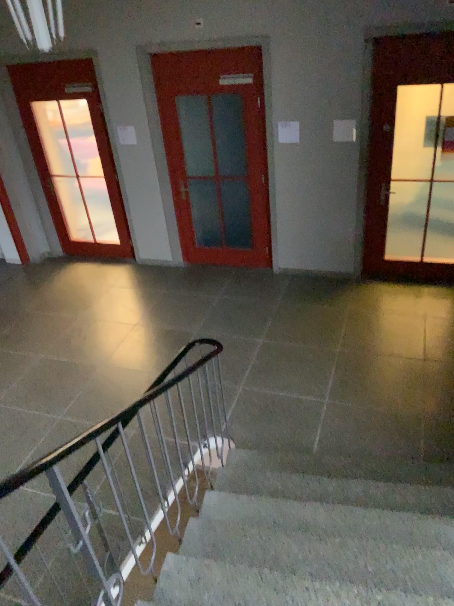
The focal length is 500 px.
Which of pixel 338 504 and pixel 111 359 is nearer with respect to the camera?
pixel 338 504

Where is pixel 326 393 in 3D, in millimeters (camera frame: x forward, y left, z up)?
(4152, -829, -797)

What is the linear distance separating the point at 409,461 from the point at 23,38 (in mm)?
3629

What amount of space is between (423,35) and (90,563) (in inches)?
177

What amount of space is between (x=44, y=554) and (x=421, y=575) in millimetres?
2169

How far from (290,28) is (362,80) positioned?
80cm

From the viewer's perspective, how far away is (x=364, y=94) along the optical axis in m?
4.63

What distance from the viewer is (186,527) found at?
257cm

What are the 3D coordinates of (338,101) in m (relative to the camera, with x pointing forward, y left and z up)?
(4.72, -1.05, 1.82)

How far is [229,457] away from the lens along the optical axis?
3.39 metres

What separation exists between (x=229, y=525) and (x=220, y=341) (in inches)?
93.5

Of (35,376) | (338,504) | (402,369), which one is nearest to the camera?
(338,504)

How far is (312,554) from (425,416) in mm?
1837

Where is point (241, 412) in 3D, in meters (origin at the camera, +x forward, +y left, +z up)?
(4.03, -0.12, -0.93)

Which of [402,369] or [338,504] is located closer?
[338,504]

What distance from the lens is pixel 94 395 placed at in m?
4.35

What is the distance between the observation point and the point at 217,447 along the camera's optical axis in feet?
9.71

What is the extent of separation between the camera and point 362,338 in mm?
4754

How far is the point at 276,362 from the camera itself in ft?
15.0

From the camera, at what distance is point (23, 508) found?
11.0 feet

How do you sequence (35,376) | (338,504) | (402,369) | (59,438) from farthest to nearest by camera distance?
(35,376)
(402,369)
(59,438)
(338,504)

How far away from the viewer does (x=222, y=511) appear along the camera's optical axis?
2732 millimetres
